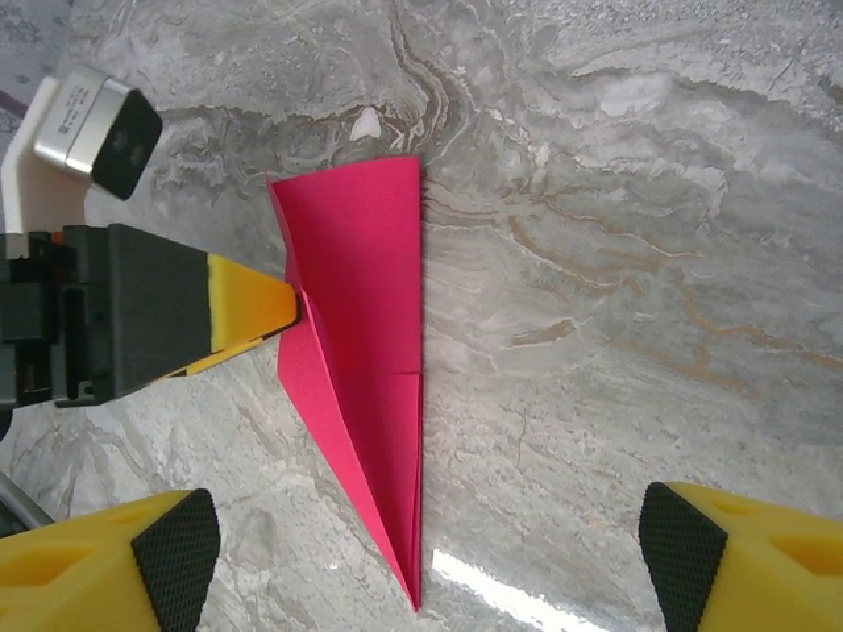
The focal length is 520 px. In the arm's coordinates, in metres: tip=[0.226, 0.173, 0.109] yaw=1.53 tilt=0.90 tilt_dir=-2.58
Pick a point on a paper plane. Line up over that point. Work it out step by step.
Paper plane: pixel (349, 362)
Spot straight below the gripper: (600, 482)
Offset right in the picture ~ -0.104 m
Offset up in the picture ~ 0.051 m
Picture right, in the arm's axes = (cos(yaw), sin(yaw)) = (cos(1.53), sin(1.53)) = (0.041, 0.999)
Picture up, in the arm's axes = (-sin(yaw), cos(yaw)) = (-0.999, 0.041)
Move = offset right * picture right + offset up * picture up = -0.104 * (0.041, 0.999) + 0.051 * (-0.999, 0.041) = (-0.055, -0.102) m
New position = tip + move = (0.226, 0.173) + (-0.055, -0.102) = (0.171, 0.071) m
Distance to move = sqrt((-0.055)**2 + (-0.102)**2) = 0.116 m
Already lined up (within 0.02 m)? 0.116 >= 0.02, so no
